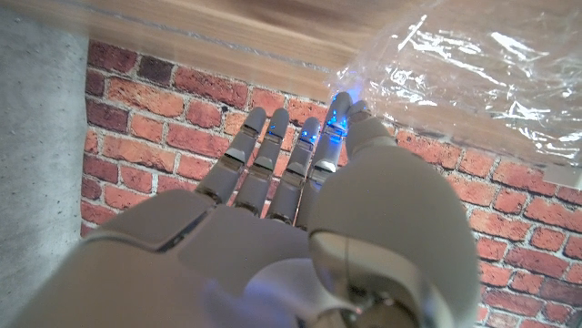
Pixel (433, 18) lies at roughly 12.1 cm from the camera.
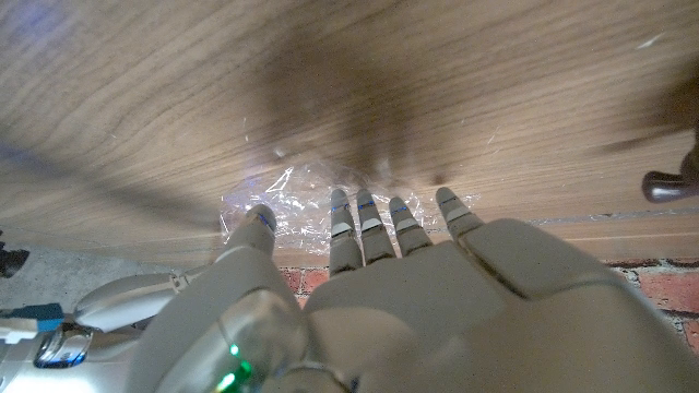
Pixel (188, 63) lies at roughly 11.1 cm from the camera.
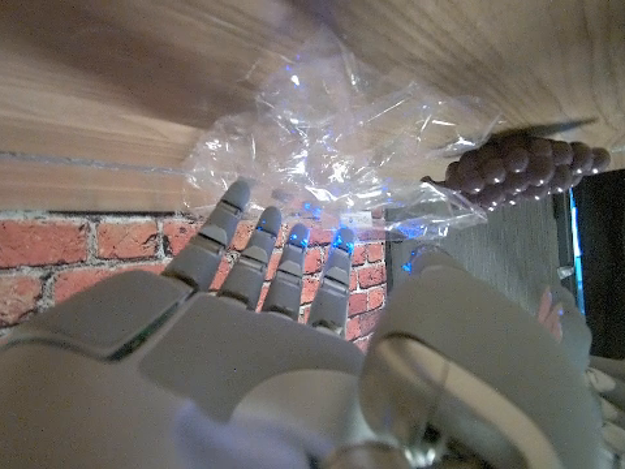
Pixel (617, 388) lies at roughly 16.8 cm from the camera.
